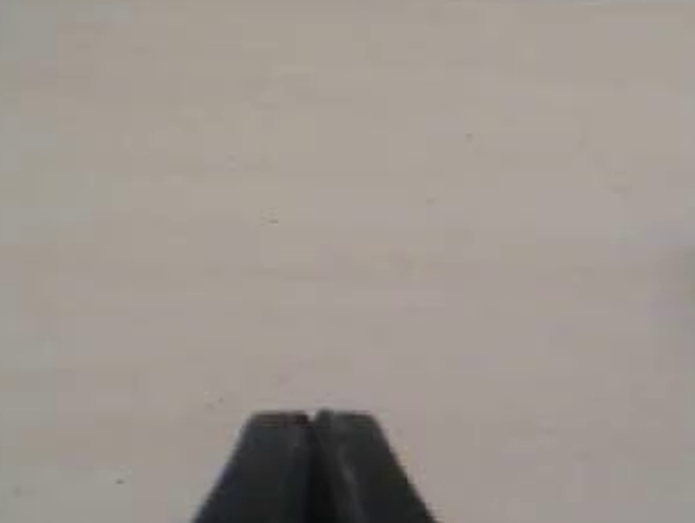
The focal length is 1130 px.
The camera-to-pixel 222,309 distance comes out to 17 in.
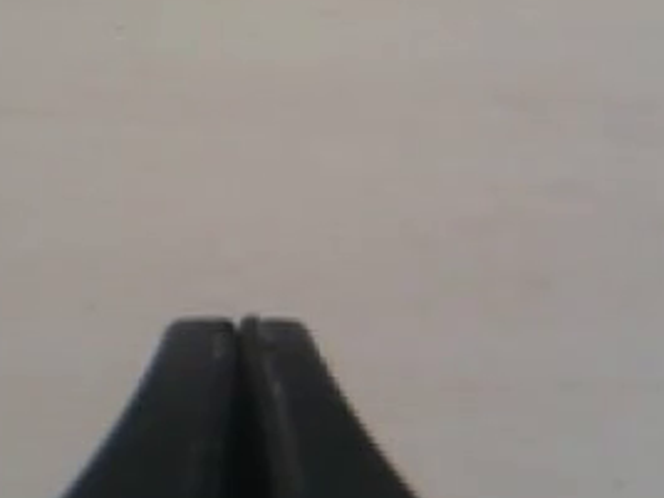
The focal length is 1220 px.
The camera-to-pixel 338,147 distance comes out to 17 in.
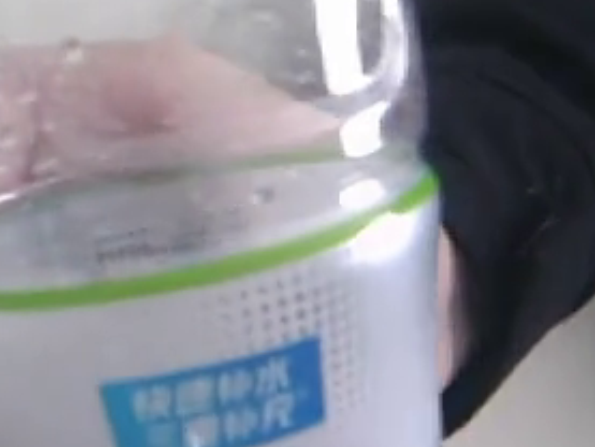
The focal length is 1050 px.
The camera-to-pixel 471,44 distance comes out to 12 in.
